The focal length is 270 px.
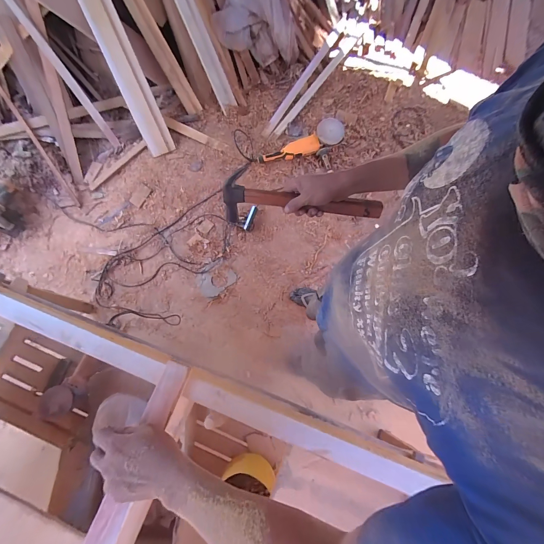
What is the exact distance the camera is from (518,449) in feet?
0.50

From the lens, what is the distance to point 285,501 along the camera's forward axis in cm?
48.8

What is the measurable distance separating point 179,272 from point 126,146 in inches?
34.34

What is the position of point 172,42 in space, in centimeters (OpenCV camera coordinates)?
(-61.3, -141.2, 165.3)

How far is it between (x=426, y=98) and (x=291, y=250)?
1.37 metres

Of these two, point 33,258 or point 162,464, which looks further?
point 33,258

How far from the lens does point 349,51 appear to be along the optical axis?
1.84m

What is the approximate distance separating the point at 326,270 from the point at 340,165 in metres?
0.64

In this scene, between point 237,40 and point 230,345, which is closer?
point 230,345

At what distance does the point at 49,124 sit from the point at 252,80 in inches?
48.44

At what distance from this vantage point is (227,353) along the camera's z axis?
4.089ft

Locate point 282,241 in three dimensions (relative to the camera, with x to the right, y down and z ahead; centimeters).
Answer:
(6.1, -17.2, 150.7)

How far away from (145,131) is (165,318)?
106.1 centimetres

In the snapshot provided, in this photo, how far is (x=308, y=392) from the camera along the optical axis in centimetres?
128.8

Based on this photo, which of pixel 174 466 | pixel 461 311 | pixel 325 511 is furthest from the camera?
pixel 325 511

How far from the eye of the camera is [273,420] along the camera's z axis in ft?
1.42

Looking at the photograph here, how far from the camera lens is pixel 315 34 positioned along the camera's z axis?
181.4cm

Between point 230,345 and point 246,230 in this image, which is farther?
point 246,230

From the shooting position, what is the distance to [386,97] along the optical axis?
1738mm

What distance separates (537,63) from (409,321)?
0.23m

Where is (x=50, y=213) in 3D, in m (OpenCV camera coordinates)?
(-1.306, -0.345, 1.587)

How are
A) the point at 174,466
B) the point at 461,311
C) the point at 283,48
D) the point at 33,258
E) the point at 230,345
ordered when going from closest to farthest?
the point at 461,311
the point at 174,466
the point at 230,345
the point at 33,258
the point at 283,48

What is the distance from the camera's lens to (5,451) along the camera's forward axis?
1.34 m
